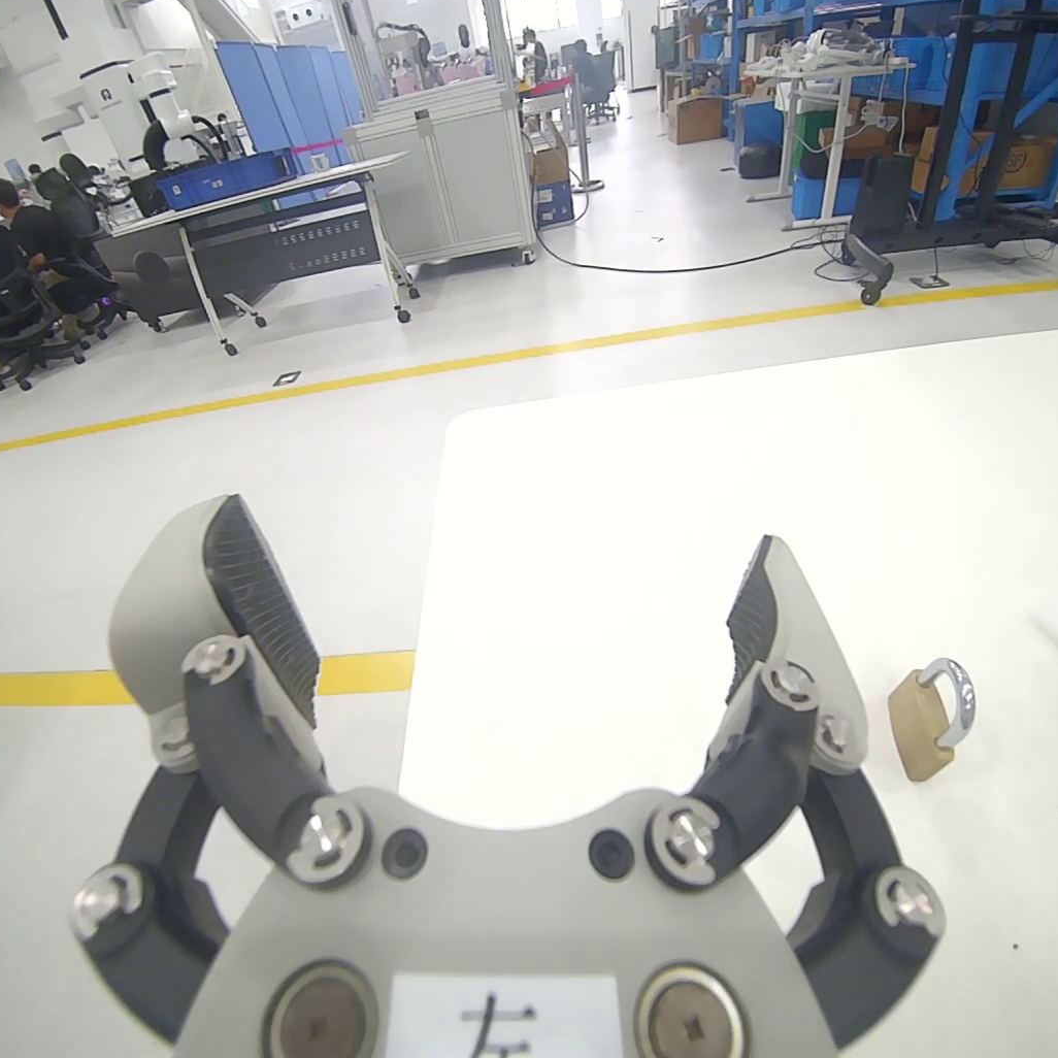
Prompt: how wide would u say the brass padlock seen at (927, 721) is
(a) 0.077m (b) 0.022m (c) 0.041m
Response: (c) 0.041m

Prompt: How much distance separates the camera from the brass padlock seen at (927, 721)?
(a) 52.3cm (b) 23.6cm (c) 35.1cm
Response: (b) 23.6cm

